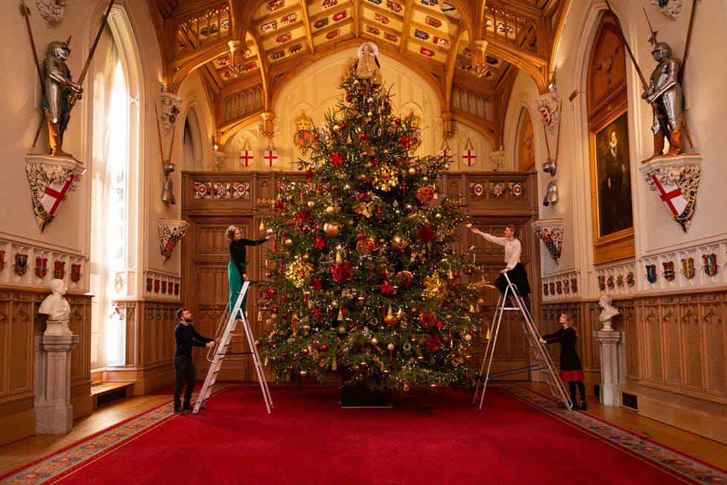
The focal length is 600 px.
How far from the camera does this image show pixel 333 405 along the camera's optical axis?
883 centimetres

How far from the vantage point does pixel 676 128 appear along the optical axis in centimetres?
684

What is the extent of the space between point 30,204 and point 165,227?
432 centimetres

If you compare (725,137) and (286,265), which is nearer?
(725,137)

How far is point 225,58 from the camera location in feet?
48.2

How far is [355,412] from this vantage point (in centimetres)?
812

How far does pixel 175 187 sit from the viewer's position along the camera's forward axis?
40.3 feet

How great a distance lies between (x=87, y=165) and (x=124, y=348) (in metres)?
3.45

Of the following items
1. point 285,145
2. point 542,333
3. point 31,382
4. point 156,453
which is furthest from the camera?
point 285,145

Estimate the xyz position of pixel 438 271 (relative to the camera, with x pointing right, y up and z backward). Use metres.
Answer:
(1.07, -0.41, -8.52)

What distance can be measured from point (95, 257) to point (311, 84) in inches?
332

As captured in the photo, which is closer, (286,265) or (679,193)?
(679,193)

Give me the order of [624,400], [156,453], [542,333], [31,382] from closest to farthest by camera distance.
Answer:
[156,453] → [31,382] → [624,400] → [542,333]

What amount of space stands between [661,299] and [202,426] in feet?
19.1

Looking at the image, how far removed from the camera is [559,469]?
510 cm

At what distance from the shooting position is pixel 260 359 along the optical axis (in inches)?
349

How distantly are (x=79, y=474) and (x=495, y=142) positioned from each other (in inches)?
514

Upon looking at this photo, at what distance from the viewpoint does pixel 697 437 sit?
21.1ft

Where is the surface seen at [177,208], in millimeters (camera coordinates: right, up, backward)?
(-3830, 696, -12344)

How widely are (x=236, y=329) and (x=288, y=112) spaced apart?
21.2ft

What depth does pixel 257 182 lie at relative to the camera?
12969 mm

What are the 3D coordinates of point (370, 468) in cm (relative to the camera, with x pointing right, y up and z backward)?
(6, -193, -511)

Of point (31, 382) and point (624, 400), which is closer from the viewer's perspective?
point (31, 382)
